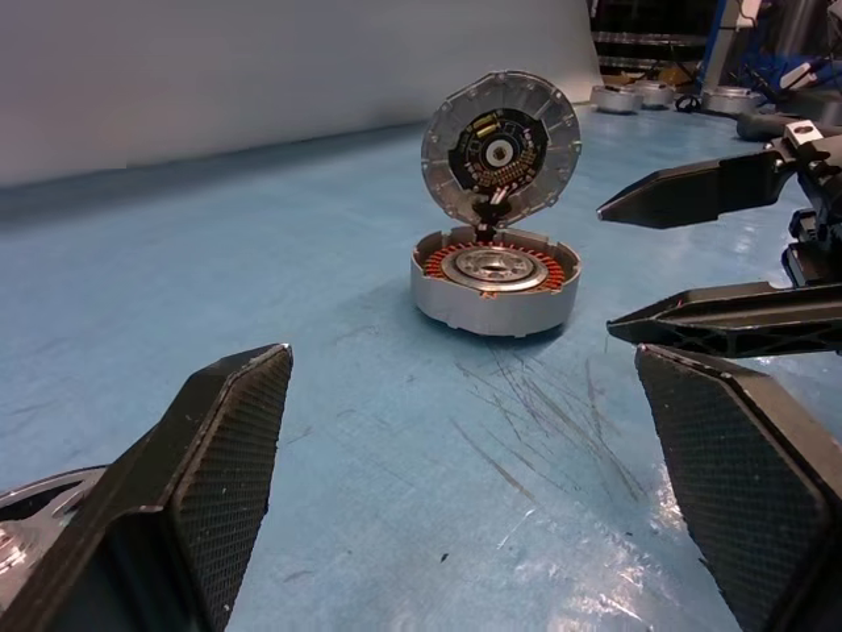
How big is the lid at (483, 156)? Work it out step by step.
Actual size ~ 9.1 cm
Edge pixels: (426, 183), (574, 114)
Size in the image = sqrt((574 - 426)**2 + (183 - 114)**2) = 163 px
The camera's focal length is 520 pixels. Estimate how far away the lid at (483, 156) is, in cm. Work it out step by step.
Distance from the camera = focal length * actual size / size in the image = 520 * 9.1 / 163 = 29.0 cm
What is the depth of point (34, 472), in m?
0.204
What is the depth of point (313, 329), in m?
0.295
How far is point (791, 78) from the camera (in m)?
0.990
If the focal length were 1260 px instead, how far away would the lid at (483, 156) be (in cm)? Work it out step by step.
Distance from the camera = focal length * actual size / size in the image = 1260 * 9.1 / 163 = 70.3 cm
